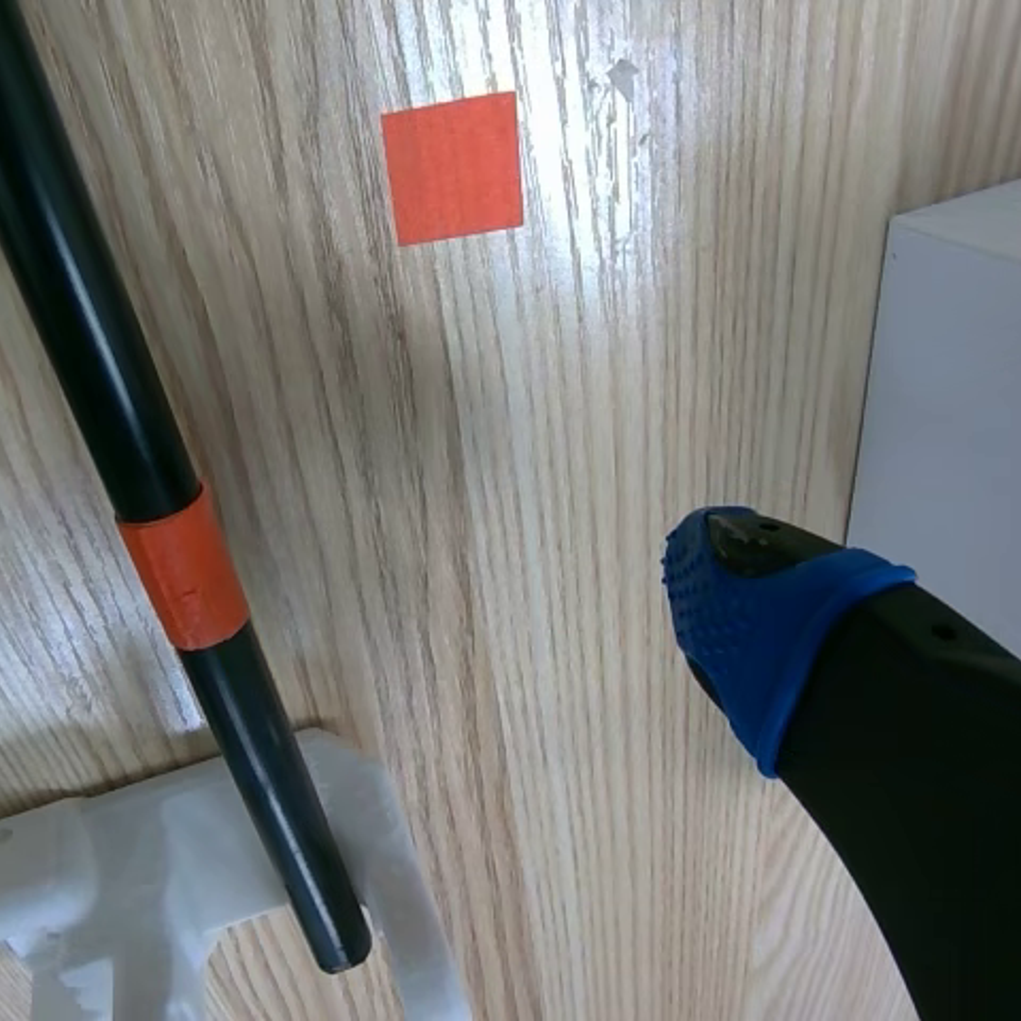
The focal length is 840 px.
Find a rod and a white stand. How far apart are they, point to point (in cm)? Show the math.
Rod: at (113, 407), depth ≈ 10.3 cm
White stand: at (130, 894), depth ≈ 14.8 cm
Gap across the image ≈ 8.3 cm
Depth gap = 14.8 − 10.3 = 4.5 cm
Straight-line distance = √(gap across the image² + depth gap²) = √(8.3² + 4.5²) = 9.4 cm
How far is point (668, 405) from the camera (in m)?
0.15
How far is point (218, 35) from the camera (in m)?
0.11
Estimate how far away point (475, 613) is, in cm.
17.1
